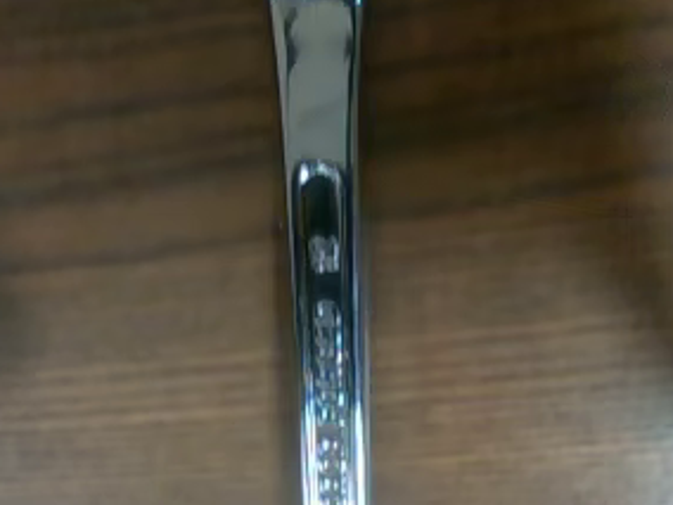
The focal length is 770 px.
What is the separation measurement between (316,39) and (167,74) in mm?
21

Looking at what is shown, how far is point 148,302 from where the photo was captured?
0.394 ft

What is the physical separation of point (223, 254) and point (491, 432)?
1.91 inches

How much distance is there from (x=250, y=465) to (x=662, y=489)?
0.220ft

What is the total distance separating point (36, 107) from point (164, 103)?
18 mm

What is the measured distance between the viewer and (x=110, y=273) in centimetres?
12.0

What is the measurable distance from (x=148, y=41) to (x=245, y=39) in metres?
0.013

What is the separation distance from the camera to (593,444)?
0.113 metres

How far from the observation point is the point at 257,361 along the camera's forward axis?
0.120m

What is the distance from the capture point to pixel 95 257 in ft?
0.391

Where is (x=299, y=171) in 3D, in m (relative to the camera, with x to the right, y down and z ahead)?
(-0.004, -0.011, 0.105)

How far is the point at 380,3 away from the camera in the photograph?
0.320ft

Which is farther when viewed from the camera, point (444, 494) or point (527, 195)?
point (444, 494)

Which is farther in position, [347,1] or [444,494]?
[444,494]

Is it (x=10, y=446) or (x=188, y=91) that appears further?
(x=10, y=446)

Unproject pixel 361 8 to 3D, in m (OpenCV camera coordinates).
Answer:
(0.004, -0.030, 0.098)

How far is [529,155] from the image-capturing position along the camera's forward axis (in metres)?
0.100

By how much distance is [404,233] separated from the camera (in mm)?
108

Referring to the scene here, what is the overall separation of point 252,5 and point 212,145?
0.019 meters

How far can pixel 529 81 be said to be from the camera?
97mm

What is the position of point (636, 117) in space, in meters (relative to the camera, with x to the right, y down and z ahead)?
(0.038, -0.017, 0.095)
